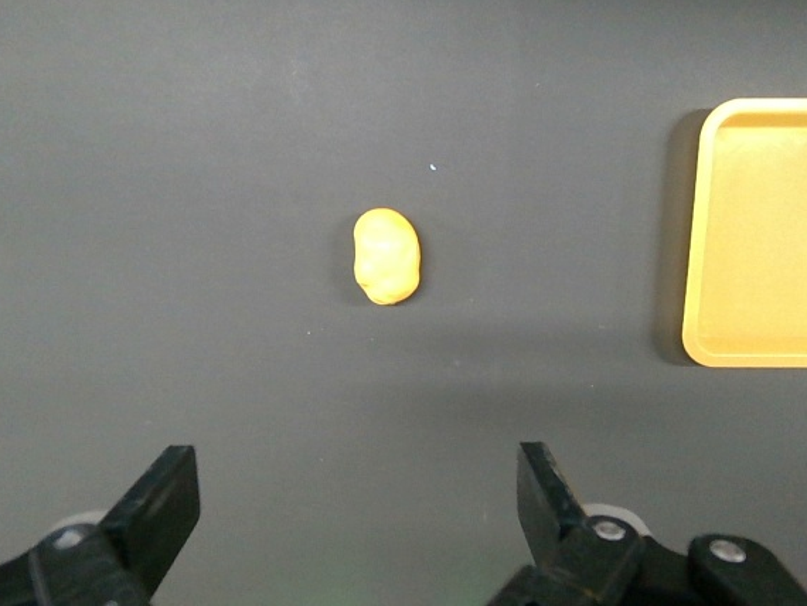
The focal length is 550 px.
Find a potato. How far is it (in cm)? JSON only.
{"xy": [387, 256], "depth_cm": 51.8}
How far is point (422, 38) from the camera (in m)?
0.529
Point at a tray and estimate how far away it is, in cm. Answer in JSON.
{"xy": [770, 239], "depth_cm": 55.3}
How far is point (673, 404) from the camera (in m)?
0.587
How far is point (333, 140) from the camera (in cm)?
54.7
